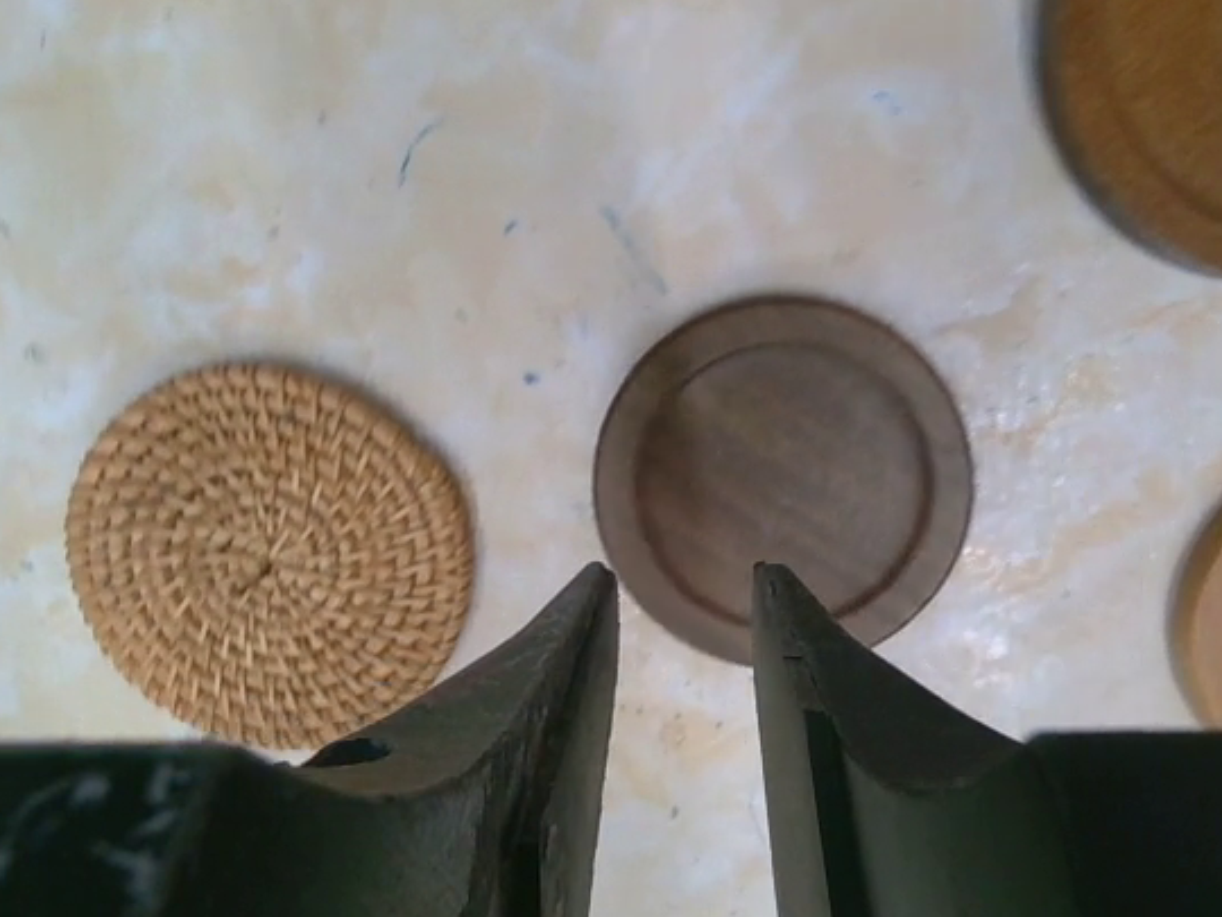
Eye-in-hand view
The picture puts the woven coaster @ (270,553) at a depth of 217 mm.
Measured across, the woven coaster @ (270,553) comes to 100 mm.
